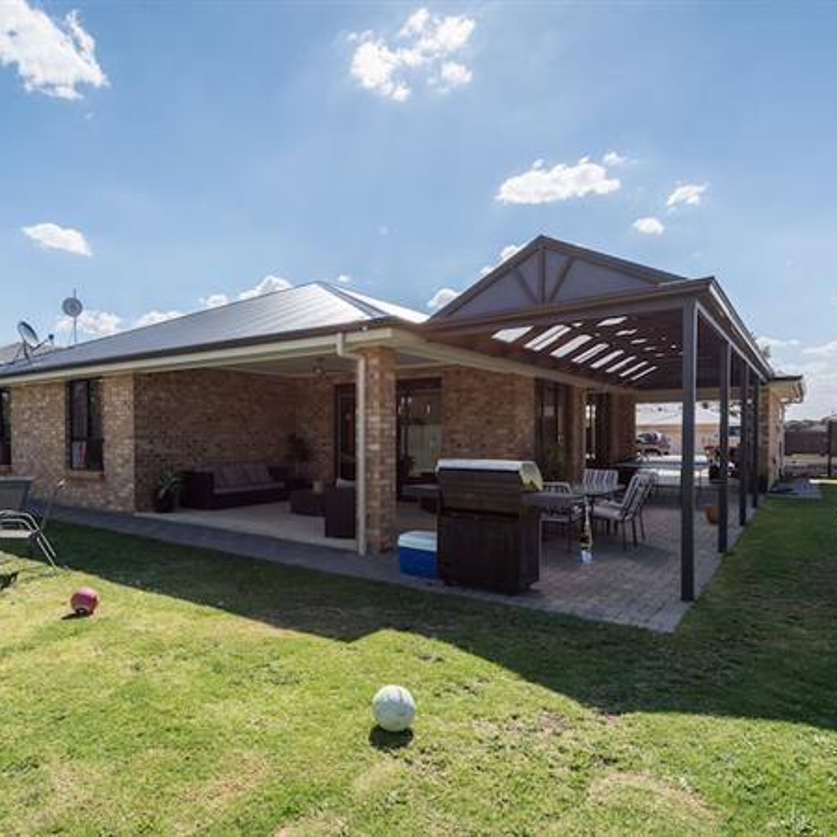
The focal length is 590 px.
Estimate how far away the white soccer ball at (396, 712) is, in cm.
300.4
